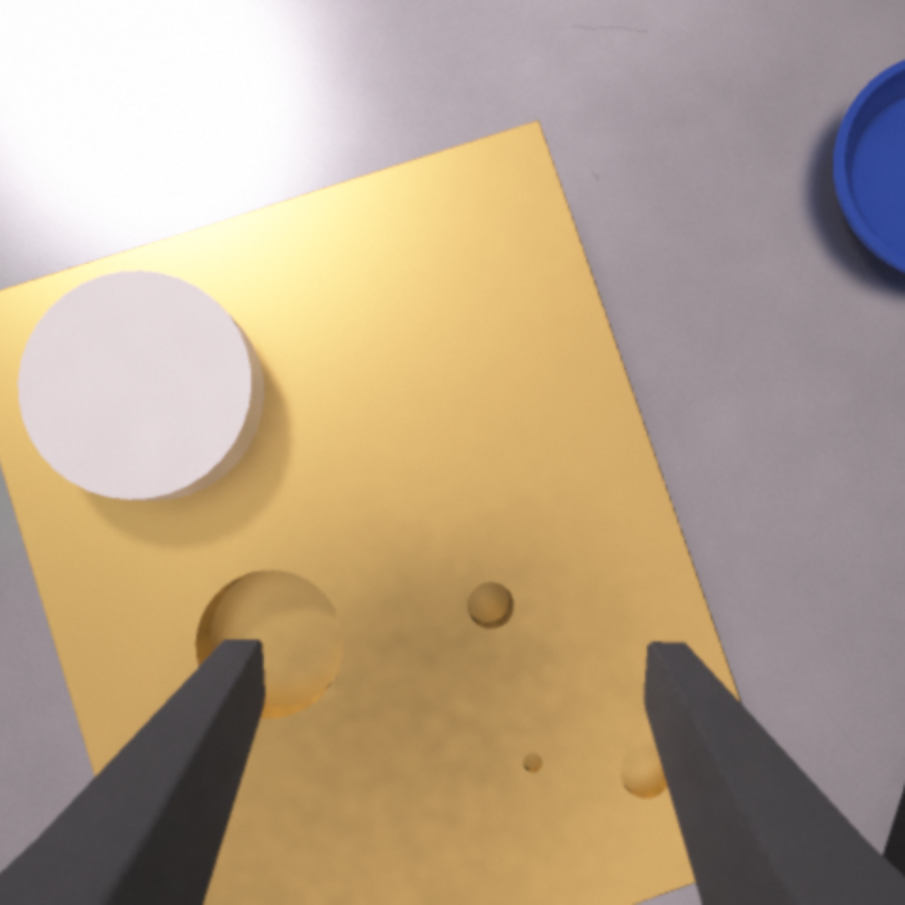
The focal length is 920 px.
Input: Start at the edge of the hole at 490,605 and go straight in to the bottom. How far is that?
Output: 15 millimeters
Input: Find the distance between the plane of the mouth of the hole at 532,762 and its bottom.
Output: 3 millimeters
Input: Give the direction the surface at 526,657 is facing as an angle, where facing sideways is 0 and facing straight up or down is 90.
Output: 90°
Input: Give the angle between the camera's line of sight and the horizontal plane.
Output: 86°
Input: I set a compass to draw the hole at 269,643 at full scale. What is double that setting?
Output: 34 millimeters
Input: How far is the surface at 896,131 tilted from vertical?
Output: 90°
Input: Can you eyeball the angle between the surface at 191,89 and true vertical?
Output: 90°
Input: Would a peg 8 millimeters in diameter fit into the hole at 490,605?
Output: yes
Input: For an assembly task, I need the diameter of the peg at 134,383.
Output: 50 millimeters
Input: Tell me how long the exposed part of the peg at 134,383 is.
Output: 15 millimeters
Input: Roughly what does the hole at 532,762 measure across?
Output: 4 millimeters
